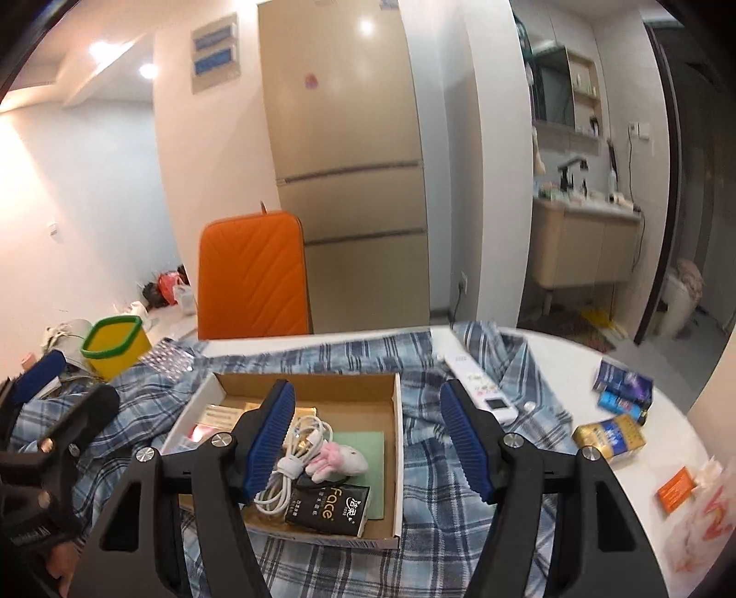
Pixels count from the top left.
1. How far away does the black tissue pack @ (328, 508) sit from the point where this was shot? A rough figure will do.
183 mm
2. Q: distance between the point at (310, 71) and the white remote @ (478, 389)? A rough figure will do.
1030 mm
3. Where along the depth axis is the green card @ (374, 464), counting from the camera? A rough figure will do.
237 mm
